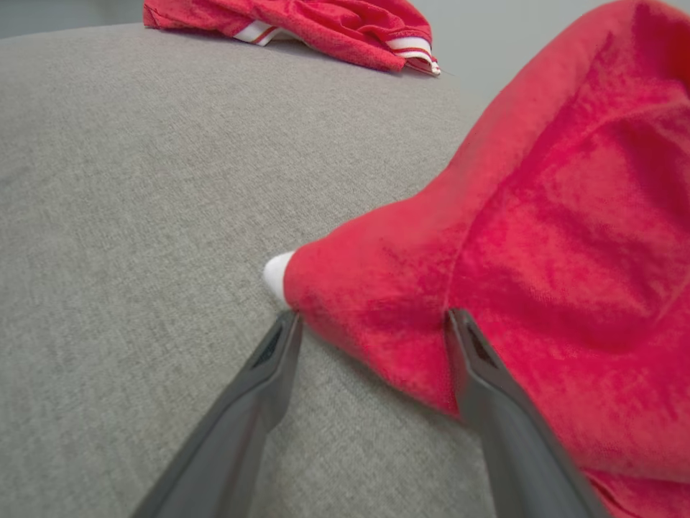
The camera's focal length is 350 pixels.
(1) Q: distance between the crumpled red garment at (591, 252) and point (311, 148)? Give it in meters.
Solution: 0.149 m.
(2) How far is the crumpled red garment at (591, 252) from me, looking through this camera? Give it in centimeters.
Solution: 9.7 cm.
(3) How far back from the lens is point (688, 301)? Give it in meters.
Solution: 0.097 m.
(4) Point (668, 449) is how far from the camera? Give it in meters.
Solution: 0.078 m.
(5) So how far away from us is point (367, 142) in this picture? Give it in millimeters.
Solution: 215 mm.
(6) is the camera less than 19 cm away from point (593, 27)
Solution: Yes.
